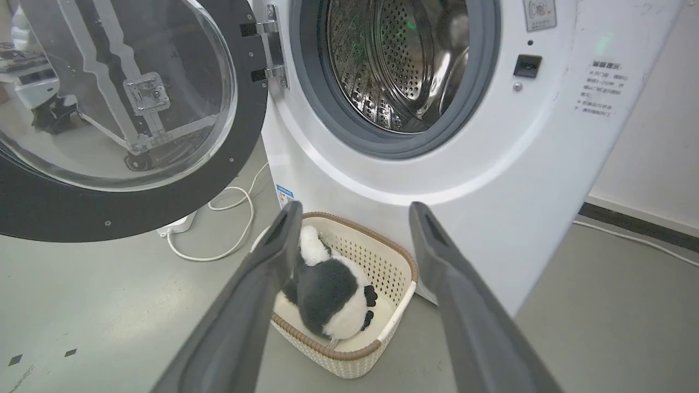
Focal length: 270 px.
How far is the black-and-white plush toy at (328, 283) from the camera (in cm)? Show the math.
True size ≈ 13.4 cm
Opposite edges: (301, 316), (349, 259)
Apparent size = √((349 - 301)² + (316 - 259)²) = 75 px
Depth = focal length · true size / apparent size = 270 · 13.4 / 75 = 48.2 cm
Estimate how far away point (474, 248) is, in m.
0.41
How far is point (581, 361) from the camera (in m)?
0.46
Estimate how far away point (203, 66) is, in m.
0.43
